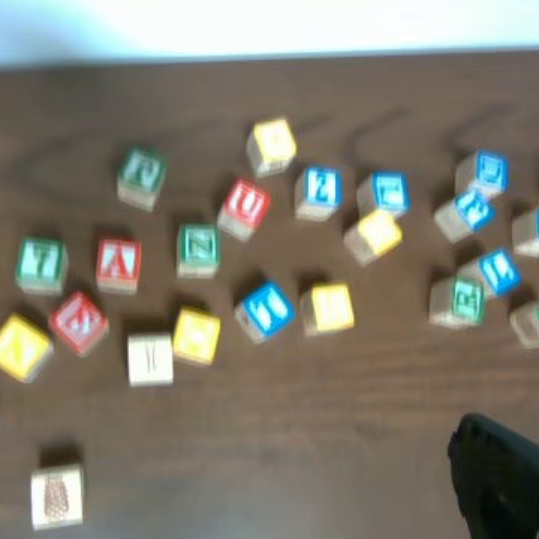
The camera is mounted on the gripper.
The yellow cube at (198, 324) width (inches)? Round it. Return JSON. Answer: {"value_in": 1}
